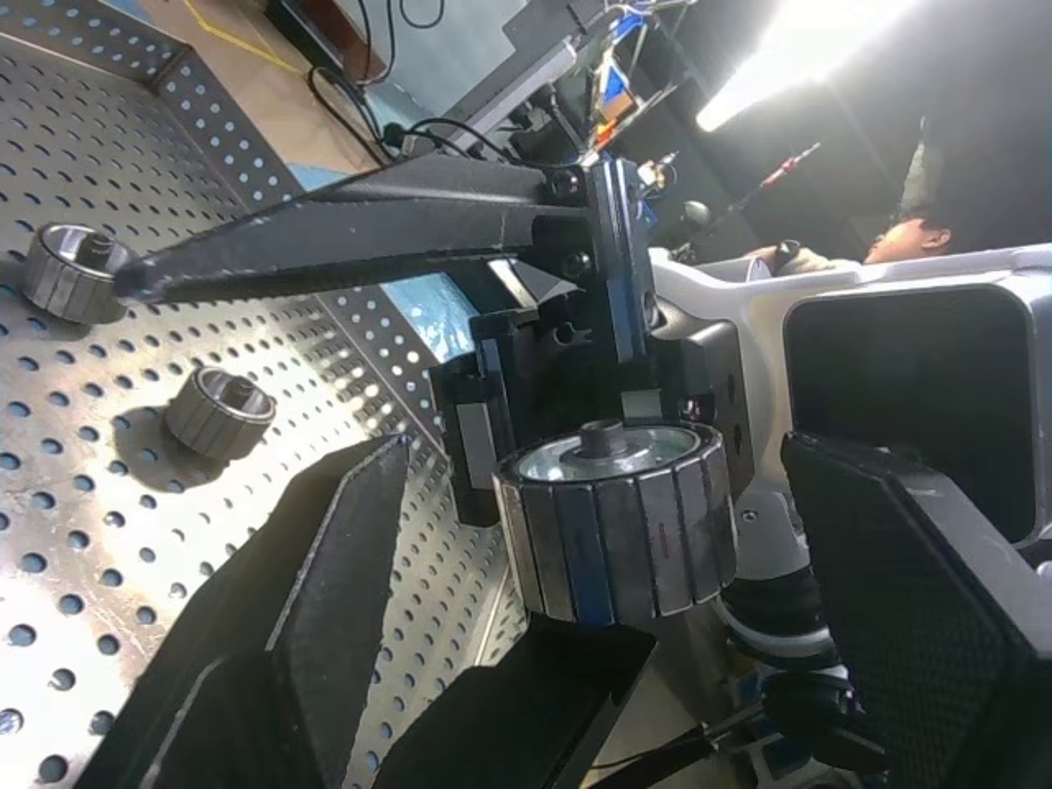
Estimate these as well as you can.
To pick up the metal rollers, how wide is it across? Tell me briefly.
About 33mm across.

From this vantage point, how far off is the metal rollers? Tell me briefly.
Roughly 236mm from the viewpoint.

